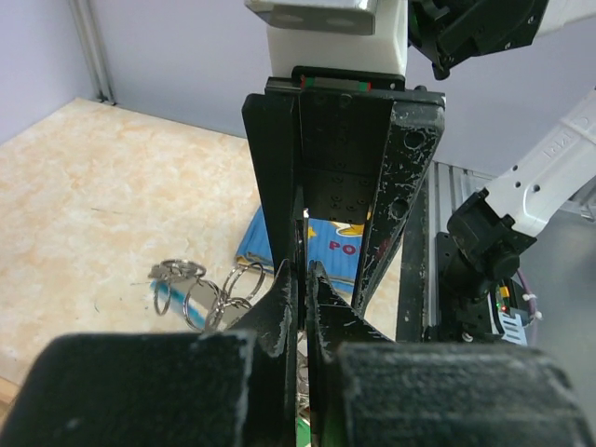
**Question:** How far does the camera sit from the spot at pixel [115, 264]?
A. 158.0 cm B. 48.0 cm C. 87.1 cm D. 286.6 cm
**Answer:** B

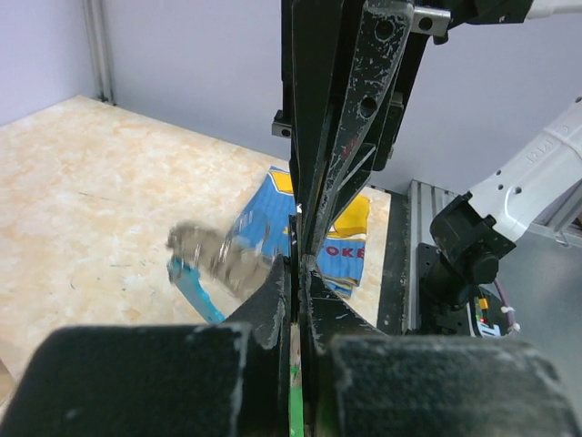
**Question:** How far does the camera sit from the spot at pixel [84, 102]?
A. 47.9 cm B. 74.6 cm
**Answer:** B

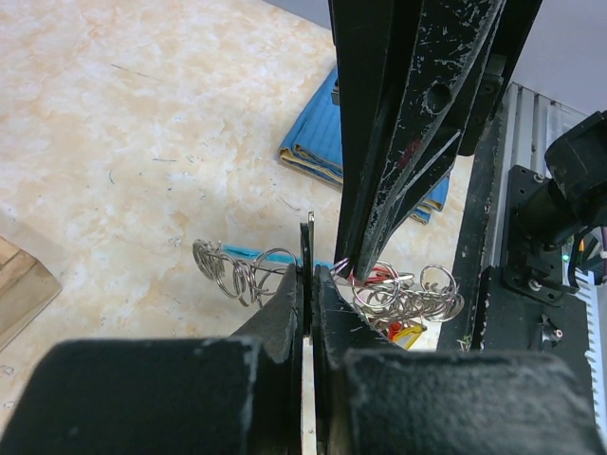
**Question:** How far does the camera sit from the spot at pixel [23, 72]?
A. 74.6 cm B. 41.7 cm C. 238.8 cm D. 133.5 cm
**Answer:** B

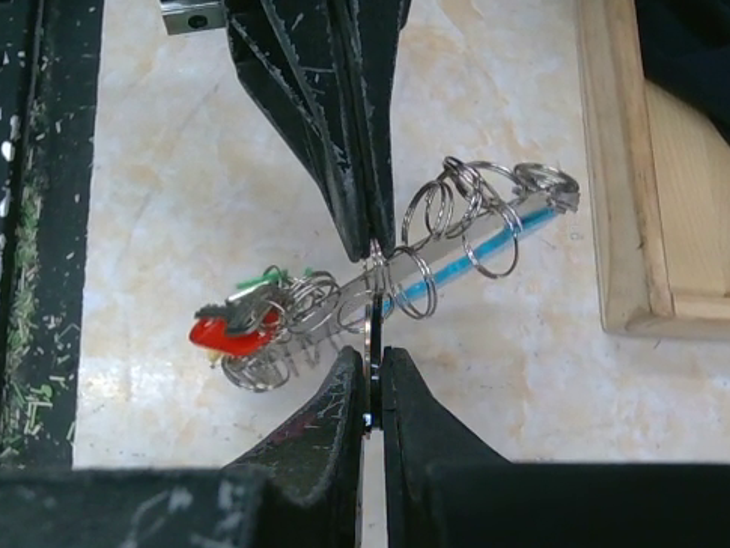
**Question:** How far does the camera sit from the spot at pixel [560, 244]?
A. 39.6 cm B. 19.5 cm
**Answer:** A

